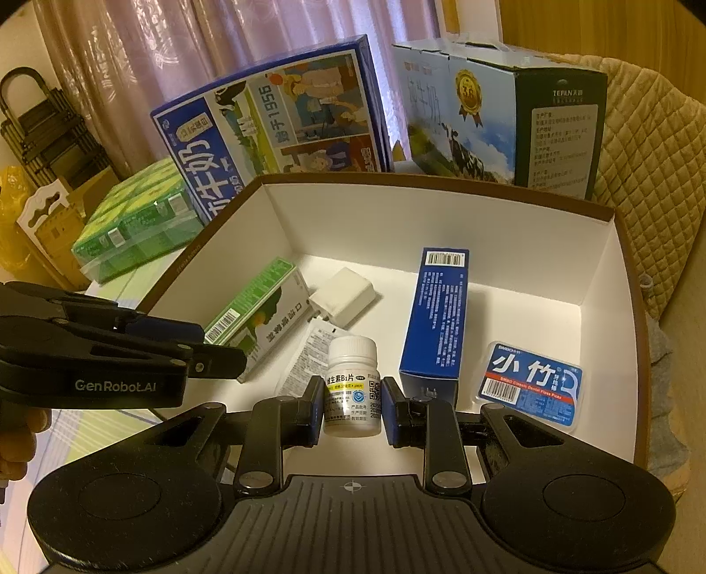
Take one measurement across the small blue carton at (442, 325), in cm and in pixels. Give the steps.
Real span ≈ 3.8 cm
Endpoints: (409, 322), (463, 328)
Span in pixels = sqrt((463 - 409)^2 + (328 - 322)^2) = 54 px
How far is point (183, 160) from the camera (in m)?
0.379
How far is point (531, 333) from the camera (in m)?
0.268
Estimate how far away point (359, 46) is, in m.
0.252
